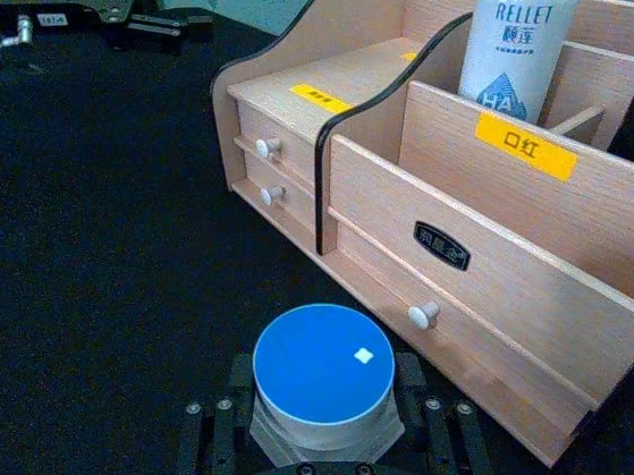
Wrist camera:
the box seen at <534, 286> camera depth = 0.17 m
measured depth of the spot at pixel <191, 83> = 0.52 m
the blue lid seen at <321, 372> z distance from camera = 0.15 m
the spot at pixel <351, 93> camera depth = 0.29 m
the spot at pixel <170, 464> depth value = 0.20 m
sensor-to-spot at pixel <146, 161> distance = 0.39 m
